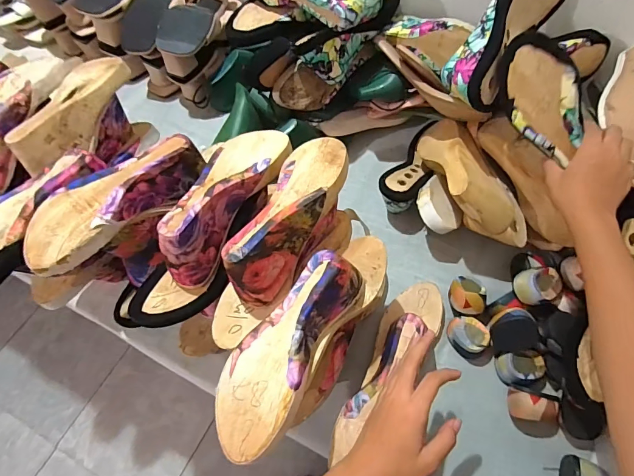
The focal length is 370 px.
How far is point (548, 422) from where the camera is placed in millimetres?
480

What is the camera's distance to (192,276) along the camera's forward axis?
0.473m

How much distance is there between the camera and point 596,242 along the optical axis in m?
0.352

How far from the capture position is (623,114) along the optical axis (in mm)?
441

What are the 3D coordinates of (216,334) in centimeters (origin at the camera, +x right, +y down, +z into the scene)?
(-11.6, 11.2, 45.0)

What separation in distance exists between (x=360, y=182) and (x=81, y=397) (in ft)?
4.122

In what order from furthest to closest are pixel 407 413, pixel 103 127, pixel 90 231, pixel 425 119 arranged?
1. pixel 425 119
2. pixel 103 127
3. pixel 90 231
4. pixel 407 413

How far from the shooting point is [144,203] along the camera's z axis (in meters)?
0.486

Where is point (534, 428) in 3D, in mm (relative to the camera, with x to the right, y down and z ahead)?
(297, 258, 487)

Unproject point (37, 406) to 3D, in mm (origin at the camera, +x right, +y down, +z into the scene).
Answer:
(-937, 568, 1361)

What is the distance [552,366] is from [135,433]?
4.243ft

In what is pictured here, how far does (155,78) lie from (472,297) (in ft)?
2.574

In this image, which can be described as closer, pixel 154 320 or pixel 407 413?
pixel 407 413

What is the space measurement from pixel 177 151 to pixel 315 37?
269 millimetres

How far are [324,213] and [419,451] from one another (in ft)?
0.871

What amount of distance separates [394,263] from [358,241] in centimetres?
16.2

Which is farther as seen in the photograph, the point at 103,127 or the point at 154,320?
the point at 103,127

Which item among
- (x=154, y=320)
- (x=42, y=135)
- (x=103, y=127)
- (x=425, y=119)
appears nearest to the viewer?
(x=154, y=320)

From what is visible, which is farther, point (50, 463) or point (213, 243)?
point (50, 463)

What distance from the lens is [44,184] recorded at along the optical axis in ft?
1.569

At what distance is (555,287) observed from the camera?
1.636 ft

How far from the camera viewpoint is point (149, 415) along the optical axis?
1.297 m

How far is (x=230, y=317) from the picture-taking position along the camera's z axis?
1.531ft
